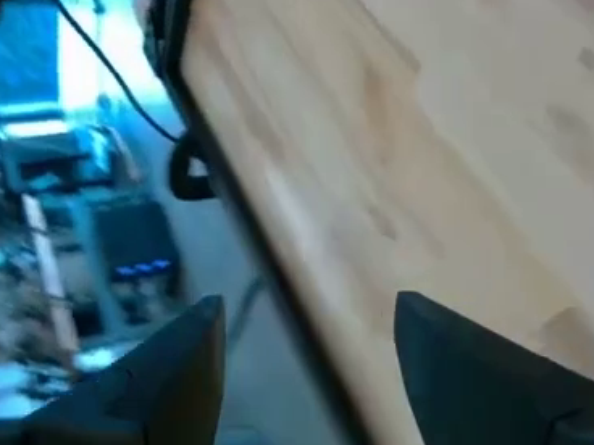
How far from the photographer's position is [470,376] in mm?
76

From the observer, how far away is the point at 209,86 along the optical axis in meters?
0.578

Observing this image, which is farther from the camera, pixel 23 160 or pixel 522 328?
pixel 23 160

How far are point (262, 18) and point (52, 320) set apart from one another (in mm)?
3387

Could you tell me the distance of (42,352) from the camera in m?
3.454

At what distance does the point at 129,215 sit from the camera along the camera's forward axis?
11.879 ft

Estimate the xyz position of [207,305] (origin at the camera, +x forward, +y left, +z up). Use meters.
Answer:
(0.098, 0.017, -0.016)

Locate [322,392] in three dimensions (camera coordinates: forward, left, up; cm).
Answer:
(44.9, -2.1, -14.6)

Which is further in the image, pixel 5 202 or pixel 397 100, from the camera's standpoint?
pixel 5 202

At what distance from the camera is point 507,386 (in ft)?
0.224

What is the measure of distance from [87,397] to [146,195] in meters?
4.028

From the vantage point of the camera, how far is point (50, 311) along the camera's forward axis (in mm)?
3288

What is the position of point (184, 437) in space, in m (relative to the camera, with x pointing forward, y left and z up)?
(0.072, 0.016, -0.030)

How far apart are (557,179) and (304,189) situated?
22.5cm

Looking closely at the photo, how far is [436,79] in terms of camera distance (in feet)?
0.996

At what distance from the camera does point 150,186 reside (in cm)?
383.6

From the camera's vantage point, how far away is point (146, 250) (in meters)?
3.539

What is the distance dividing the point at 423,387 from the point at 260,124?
419 millimetres

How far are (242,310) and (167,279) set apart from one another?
111.1 cm

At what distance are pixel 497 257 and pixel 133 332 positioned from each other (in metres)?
3.421

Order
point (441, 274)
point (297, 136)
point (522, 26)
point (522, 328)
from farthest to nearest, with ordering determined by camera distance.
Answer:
point (297, 136)
point (441, 274)
point (522, 328)
point (522, 26)

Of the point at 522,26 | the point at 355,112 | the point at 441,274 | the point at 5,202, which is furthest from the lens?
the point at 5,202

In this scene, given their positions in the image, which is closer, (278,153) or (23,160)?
(278,153)
